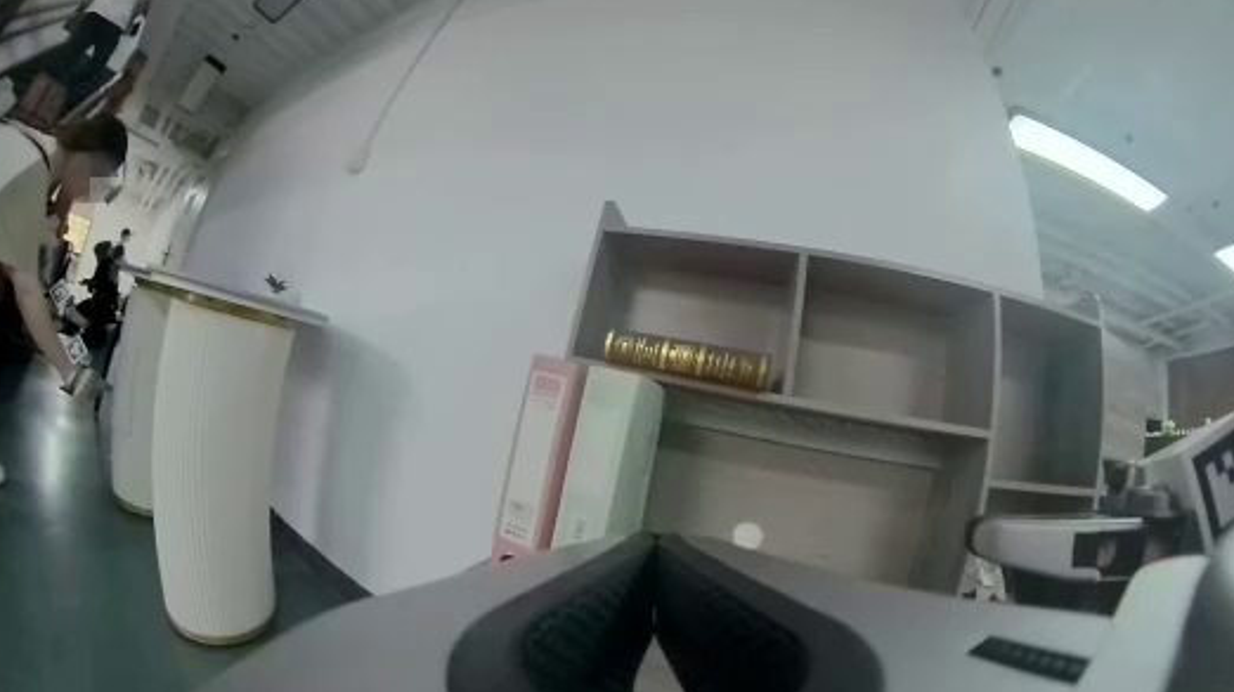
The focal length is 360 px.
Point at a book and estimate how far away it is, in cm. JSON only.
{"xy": [691, 360], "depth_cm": 45.0}
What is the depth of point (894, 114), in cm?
61.0
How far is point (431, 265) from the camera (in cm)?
78.9
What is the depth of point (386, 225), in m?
0.86
